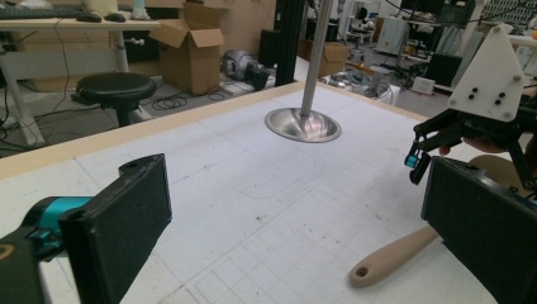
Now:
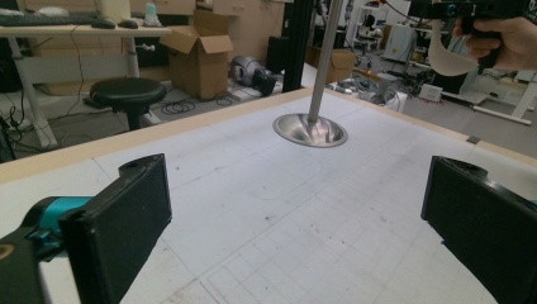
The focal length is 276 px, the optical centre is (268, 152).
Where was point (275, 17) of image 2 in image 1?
[267, 9]
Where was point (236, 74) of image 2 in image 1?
[228, 68]
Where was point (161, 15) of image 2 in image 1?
[150, 8]
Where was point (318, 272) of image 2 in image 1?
[312, 275]
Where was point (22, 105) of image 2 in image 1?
[5, 102]
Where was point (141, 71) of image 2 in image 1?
[130, 66]
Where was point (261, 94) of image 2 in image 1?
[254, 88]
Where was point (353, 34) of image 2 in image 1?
[346, 27]
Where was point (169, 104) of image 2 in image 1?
[160, 99]
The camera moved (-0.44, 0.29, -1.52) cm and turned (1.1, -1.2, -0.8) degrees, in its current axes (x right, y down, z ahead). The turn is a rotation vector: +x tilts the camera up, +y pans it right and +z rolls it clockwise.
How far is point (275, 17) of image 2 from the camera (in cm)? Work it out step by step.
Match in image 1: (267, 9)
Lens distortion: small
With the camera's turn undone = (267, 9) rotated by (-1.1, 1.2, 0.8) degrees = (275, 16)
Parallax in y = 16 − 17 = -1 px, too small to triangulate
Depth by eye ≈ 331.7 cm
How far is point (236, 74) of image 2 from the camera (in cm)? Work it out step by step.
Match in image 1: (228, 68)
Lens distortion: small
With the camera's turn undone = (228, 68) rotated by (-1.1, 1.2, 0.8) degrees = (235, 73)
Parallax in x = 235 − 236 = -1 px, too small to triangulate
Depth by eye ≈ 271.9 cm
